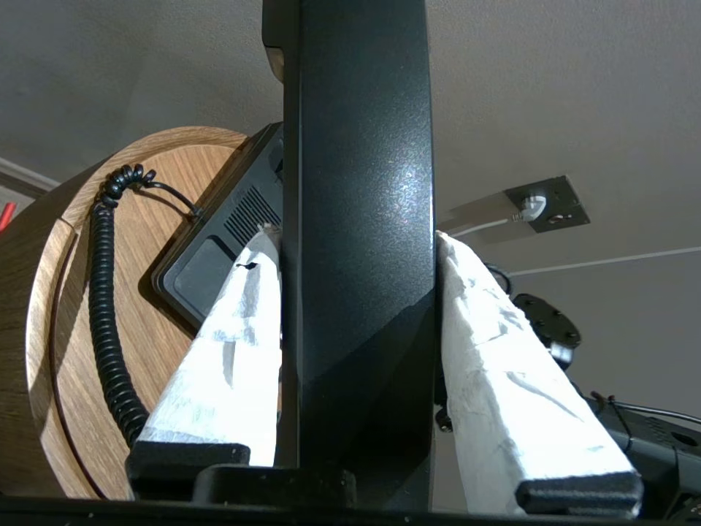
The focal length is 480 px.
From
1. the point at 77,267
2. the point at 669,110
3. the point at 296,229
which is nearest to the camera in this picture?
the point at 296,229

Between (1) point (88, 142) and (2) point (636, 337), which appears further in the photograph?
(2) point (636, 337)

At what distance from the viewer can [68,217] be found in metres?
0.33

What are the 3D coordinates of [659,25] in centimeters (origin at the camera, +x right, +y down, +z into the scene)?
(28.6, -22.0, 47.5)

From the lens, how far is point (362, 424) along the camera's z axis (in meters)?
0.10

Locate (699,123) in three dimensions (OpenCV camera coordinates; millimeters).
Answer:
(406, -162, 598)

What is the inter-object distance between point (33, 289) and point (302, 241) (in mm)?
276

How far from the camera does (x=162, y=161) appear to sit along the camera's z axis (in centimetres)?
39.6

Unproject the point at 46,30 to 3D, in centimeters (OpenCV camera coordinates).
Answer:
(-29.2, -22.3, 44.2)

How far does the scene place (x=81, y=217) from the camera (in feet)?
1.09

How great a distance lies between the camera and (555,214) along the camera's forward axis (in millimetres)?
819

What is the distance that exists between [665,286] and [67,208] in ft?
2.99

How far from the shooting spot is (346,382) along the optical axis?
0.10m

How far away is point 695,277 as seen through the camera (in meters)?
0.84

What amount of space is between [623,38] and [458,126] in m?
0.19

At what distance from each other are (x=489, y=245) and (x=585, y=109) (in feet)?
1.30

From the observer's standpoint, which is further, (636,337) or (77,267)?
(636,337)

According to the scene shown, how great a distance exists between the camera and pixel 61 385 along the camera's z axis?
1.008ft

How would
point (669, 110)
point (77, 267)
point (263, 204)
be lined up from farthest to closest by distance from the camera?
point (669, 110) > point (263, 204) > point (77, 267)

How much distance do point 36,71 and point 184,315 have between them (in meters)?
0.35

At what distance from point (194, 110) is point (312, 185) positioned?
0.52 m

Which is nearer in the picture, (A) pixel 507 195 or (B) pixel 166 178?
(B) pixel 166 178

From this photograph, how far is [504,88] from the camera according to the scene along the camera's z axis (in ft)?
1.81
